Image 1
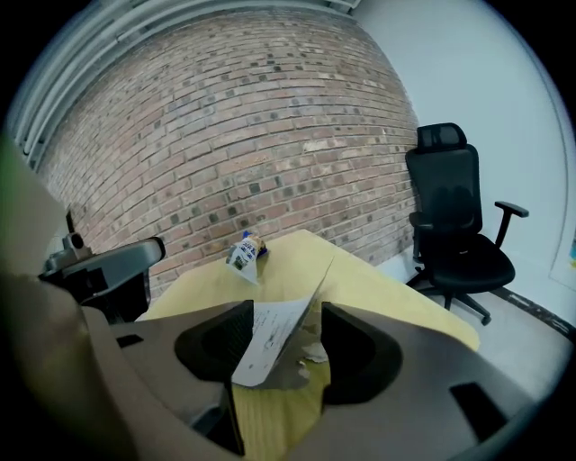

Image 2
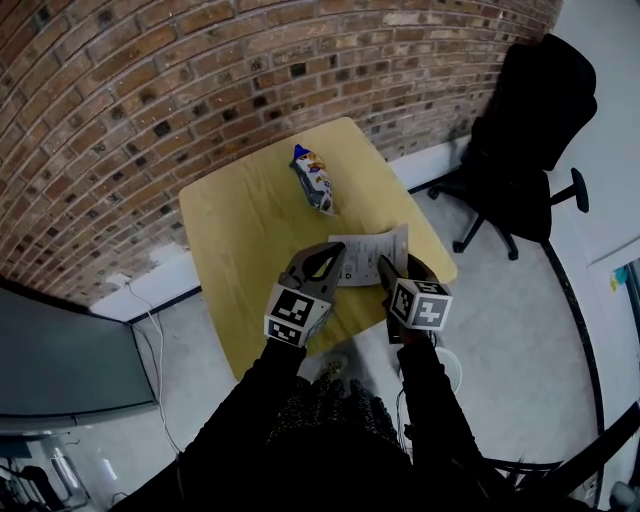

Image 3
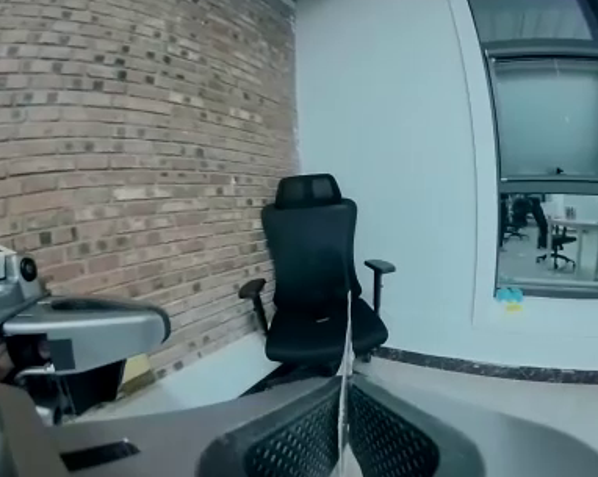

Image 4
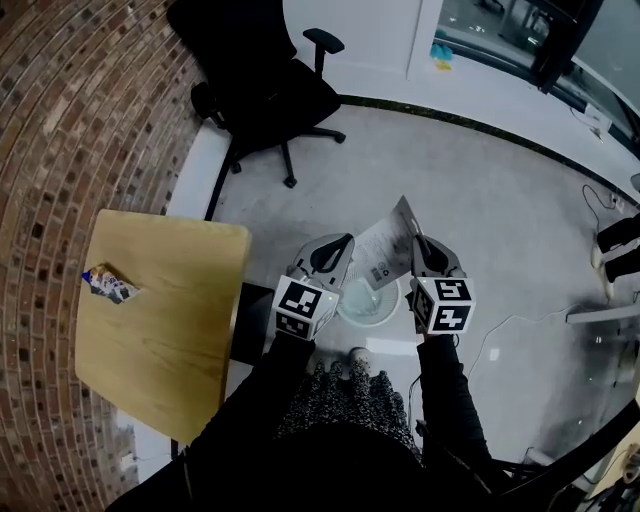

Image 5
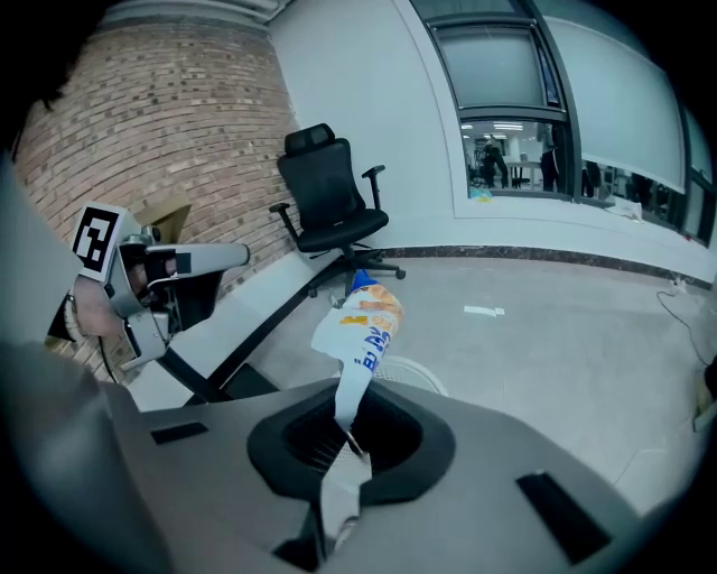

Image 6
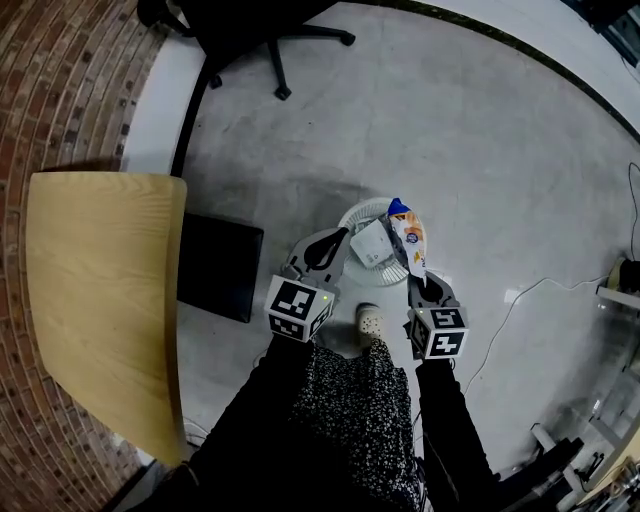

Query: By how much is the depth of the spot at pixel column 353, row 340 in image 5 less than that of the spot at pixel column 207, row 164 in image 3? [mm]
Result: 980 millimetres
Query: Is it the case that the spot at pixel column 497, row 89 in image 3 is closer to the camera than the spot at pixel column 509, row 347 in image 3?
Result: no
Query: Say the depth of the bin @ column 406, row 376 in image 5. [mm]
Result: approximately 364 millimetres
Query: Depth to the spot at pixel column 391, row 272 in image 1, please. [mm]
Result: approximately 793 millimetres
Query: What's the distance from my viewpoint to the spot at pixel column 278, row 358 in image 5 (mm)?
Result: approximately 824 millimetres
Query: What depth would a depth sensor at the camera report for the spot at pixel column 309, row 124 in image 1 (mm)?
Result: approximately 512 millimetres
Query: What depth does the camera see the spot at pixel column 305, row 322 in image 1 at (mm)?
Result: approximately 167 millimetres
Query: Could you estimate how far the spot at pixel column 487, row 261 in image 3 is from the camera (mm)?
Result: approximately 900 millimetres
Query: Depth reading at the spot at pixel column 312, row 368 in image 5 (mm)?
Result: approximately 731 millimetres
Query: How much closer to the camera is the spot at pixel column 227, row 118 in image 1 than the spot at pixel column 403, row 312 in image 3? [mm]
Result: 779 millimetres
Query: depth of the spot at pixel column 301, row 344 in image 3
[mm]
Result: approximately 889 millimetres
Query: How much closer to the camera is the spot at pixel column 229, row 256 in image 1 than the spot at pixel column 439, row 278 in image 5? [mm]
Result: 742 millimetres
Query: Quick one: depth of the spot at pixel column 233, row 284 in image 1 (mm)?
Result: approximately 315 millimetres
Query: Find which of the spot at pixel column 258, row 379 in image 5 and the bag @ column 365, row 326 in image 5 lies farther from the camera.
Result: the spot at pixel column 258, row 379 in image 5
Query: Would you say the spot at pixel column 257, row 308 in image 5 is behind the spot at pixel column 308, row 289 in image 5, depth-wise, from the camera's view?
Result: no
